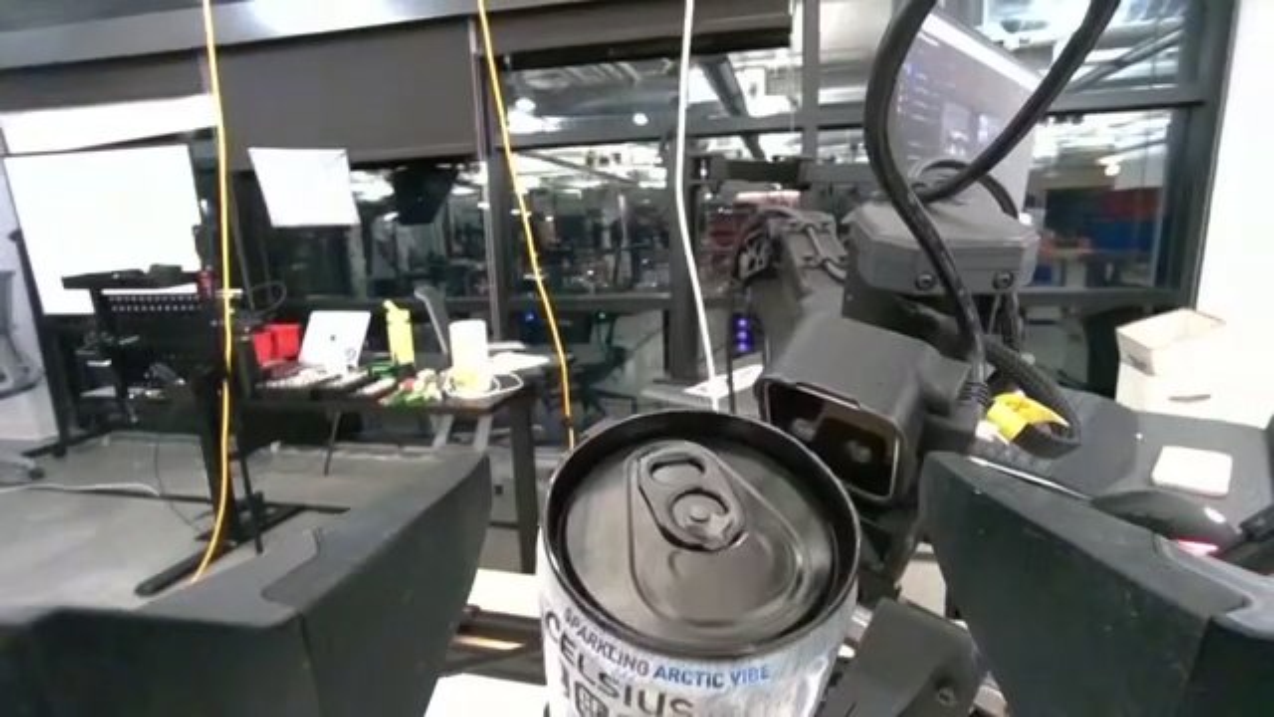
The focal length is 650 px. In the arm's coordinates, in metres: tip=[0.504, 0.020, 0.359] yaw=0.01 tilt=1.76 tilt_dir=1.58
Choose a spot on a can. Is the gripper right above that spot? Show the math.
Can: pixel (701, 538)
Spot straight below the gripper: (702, 499)
Error right in the picture ≈ -0.001 m
Error up in the picture ≈ -0.005 m
Picture right, in the arm's axes = (cos(yaw), sin(yaw)) = (cos(0.01), sin(0.01)) = (1.000, 0.010)
Picture up, in the arm's axes = (-sin(yaw), cos(yaw)) = (-0.010, 1.000)
Move = error right × picture right + error up × picture up = -0.001 × (1.000, 0.010) + (-0.005) × (-0.010, 1.000) = (-0.001, -0.005) m
Goal = tip + move = (0.504, 0.020) + (-0.001, -0.005) = (0.503, 0.015) m
Length of the move = √((-0.001)² + (-0.005)²) = 0.005 m
Lined up (within 0.02 m)? 0.005 < 0.02, so yes
